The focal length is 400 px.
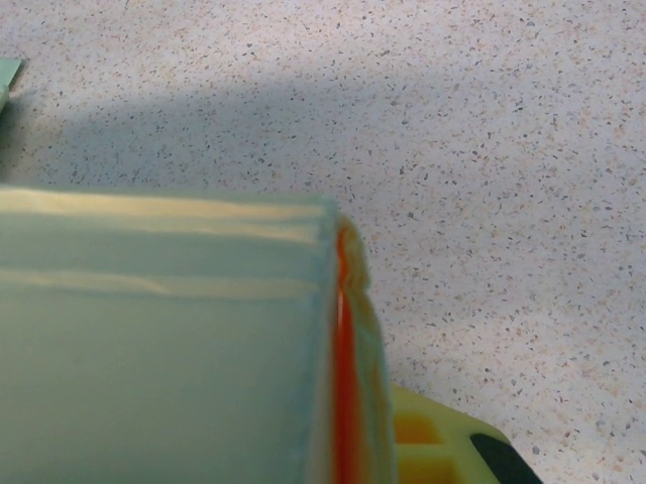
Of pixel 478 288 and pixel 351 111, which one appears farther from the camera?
pixel 351 111

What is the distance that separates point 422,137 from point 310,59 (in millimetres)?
108

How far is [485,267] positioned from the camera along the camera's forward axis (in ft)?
0.762

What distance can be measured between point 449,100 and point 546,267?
0.127m

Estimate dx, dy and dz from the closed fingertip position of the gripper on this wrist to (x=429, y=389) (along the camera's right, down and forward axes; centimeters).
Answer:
(5.7, 4.5, 12.6)

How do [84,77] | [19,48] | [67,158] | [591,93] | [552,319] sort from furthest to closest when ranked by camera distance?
[19,48], [84,77], [67,158], [591,93], [552,319]

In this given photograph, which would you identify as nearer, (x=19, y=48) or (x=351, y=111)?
(x=351, y=111)

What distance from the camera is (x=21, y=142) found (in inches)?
12.90

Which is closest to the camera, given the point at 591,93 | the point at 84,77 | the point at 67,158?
the point at 591,93

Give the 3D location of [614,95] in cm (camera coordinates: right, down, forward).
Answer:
(18.4, -9.6, 24.8)

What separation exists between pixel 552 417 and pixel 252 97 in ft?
0.927

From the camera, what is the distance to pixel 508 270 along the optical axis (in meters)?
0.229

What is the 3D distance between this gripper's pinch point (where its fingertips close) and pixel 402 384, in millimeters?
143

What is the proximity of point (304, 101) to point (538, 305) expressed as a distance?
0.206 metres

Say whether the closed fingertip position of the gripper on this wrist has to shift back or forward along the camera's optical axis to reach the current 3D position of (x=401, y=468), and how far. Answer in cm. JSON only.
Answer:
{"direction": "back", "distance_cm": 3.3}

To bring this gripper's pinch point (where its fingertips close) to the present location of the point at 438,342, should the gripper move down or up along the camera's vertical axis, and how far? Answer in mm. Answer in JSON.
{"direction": "down", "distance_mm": 20}

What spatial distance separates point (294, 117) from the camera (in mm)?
286

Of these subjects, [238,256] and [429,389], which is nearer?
[429,389]

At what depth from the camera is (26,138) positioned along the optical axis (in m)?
0.328

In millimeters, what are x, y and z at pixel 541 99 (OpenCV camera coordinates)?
(142, -96, 256)

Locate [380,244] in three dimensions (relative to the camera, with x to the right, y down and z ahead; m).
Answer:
(0.035, -0.001, 0.248)

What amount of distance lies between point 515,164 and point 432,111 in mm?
65

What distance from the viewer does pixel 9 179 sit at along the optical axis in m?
0.318

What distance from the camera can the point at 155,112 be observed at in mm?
311

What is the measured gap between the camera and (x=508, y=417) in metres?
0.208

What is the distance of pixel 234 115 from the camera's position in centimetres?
29.6

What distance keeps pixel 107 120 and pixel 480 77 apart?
0.288 metres
